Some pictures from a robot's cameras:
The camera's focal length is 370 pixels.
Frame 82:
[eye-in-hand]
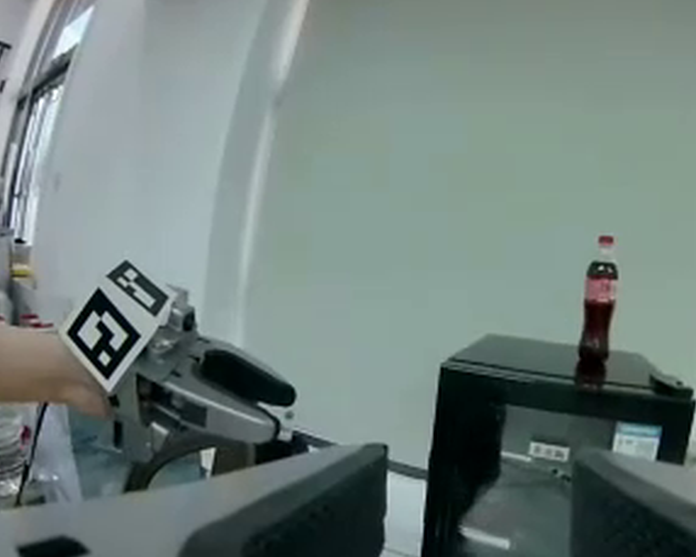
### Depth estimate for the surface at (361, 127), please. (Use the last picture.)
54.1 inches

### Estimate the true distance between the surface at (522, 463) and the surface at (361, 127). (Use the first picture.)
49.7 inches

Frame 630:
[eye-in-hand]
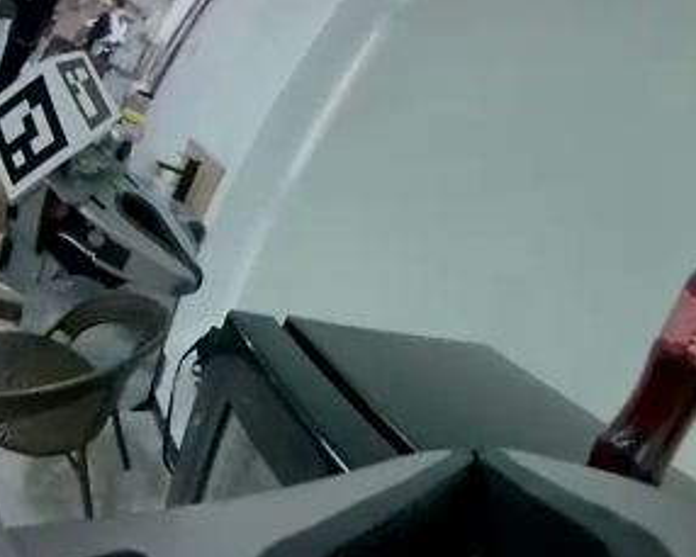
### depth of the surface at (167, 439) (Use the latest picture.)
52.6 inches

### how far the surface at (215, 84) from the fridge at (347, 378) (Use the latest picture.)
80.6 inches

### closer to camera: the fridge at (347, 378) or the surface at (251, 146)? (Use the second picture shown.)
the fridge at (347, 378)

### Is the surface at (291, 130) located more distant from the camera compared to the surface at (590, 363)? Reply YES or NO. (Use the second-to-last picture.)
YES

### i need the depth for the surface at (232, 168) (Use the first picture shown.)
59.3 inches

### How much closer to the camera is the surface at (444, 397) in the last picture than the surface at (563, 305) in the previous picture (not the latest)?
27.7 inches

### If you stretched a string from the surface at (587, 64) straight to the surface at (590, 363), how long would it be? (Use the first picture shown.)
40.0 inches

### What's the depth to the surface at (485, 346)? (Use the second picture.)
20.0 inches

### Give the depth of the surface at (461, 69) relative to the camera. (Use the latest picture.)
38.5 inches

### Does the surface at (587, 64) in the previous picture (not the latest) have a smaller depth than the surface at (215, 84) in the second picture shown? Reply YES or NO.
YES

